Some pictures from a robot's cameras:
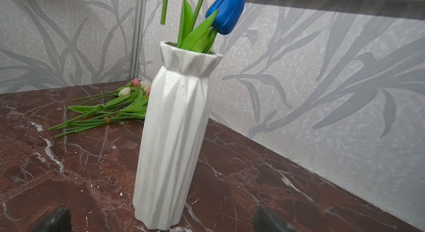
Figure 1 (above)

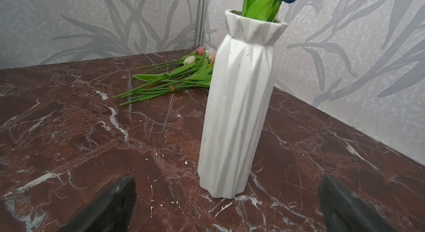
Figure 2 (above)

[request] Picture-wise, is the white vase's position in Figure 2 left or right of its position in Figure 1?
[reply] right
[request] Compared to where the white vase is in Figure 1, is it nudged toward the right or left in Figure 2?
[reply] right
